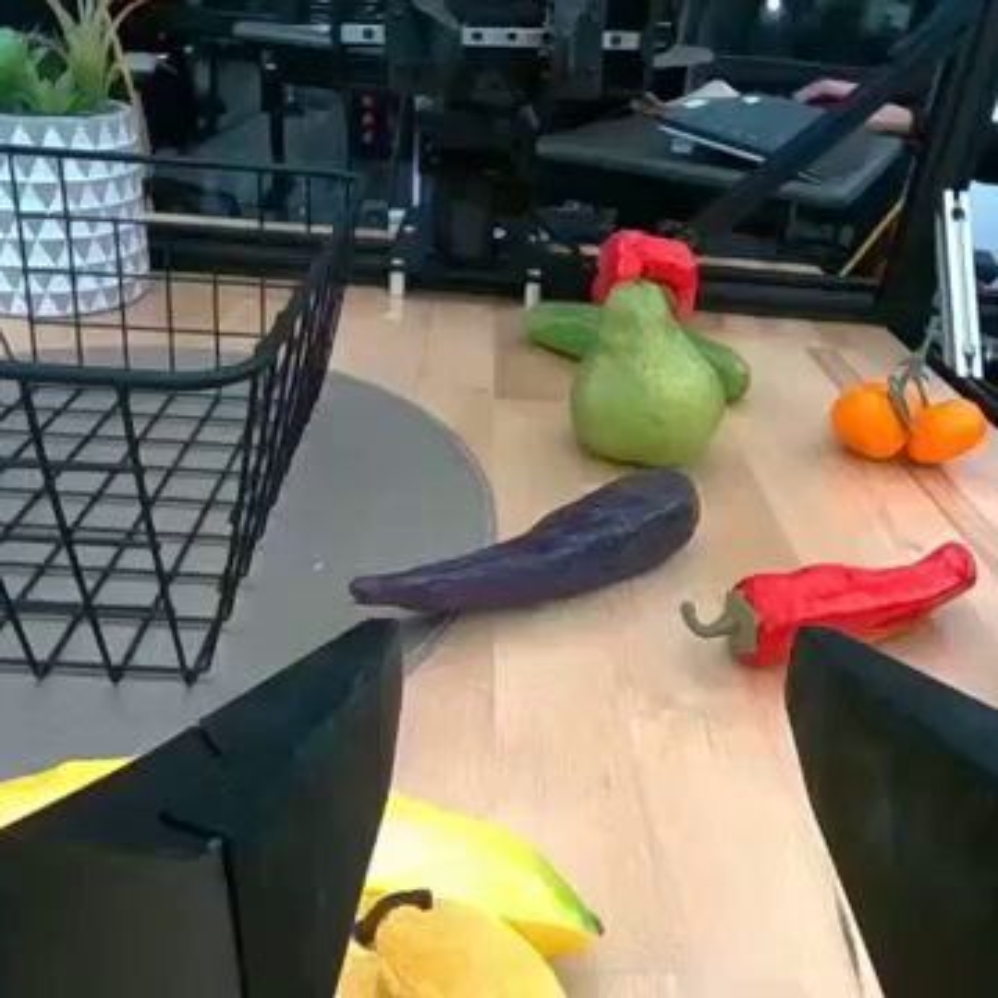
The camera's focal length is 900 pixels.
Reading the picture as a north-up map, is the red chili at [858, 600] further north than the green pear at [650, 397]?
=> no
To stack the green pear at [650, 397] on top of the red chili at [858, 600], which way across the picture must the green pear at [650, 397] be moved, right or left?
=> right
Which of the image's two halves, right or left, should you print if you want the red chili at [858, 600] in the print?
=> right
